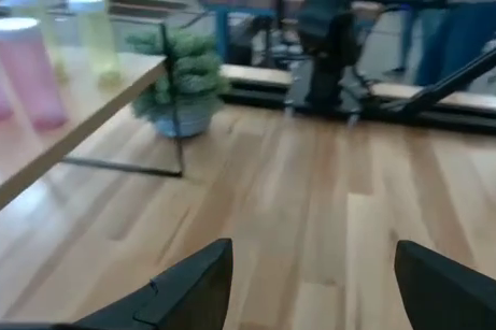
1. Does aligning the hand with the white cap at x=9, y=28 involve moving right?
No.
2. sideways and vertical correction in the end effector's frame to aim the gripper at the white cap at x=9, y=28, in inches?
The gripper should go 6.7 inches left and 3.1 inches up.
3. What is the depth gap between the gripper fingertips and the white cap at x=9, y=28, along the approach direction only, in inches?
Still 4.7 inches.
